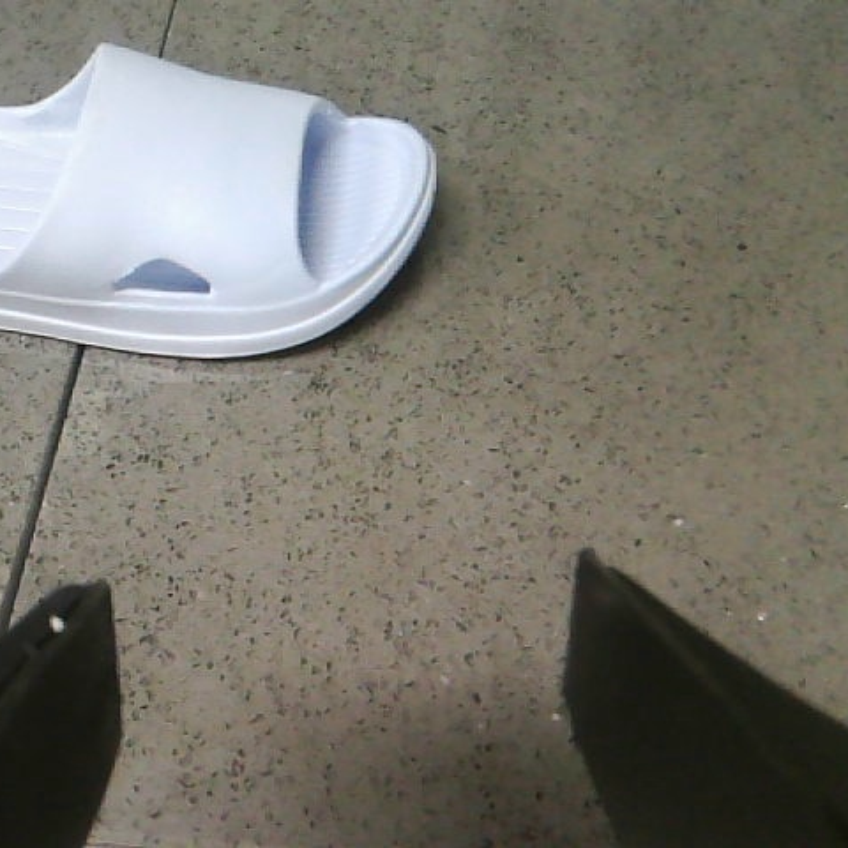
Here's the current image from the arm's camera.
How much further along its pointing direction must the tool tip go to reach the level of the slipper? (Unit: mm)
184mm

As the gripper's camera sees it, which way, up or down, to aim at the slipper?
up

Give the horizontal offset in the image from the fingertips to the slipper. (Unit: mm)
left 55mm

